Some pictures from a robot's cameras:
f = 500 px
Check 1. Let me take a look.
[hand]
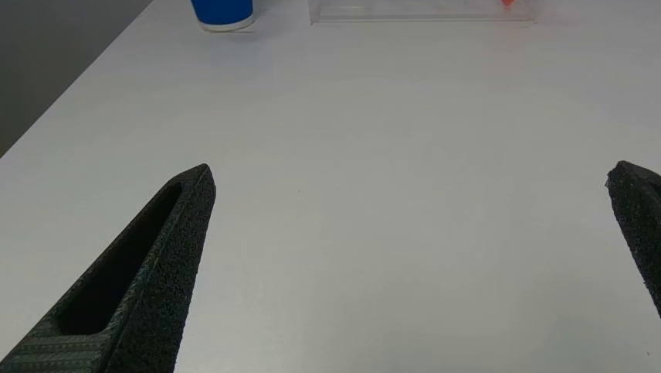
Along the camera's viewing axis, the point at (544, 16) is 521 mm out.
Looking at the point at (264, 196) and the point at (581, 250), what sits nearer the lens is the point at (581, 250).
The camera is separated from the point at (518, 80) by 417 mm.
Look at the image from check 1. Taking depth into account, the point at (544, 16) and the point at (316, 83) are 274 mm apart.
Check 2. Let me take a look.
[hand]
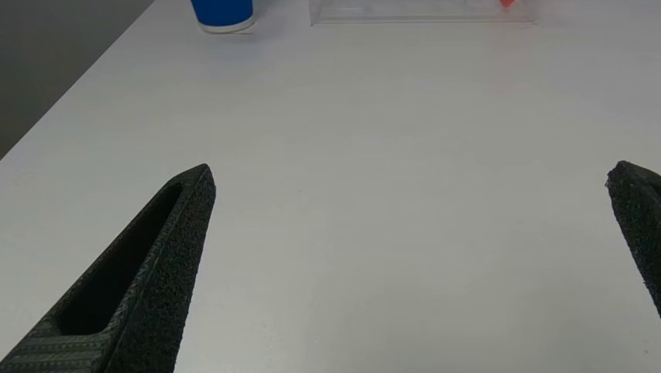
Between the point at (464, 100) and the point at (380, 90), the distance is 71 mm.
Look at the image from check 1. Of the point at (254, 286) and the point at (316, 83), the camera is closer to the point at (254, 286).
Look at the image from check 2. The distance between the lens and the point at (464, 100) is 402 mm.
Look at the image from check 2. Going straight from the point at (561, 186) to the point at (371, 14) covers 316 mm.
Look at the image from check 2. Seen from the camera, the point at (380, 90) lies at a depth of 423 mm.
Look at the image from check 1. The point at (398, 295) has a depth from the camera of 259 mm.
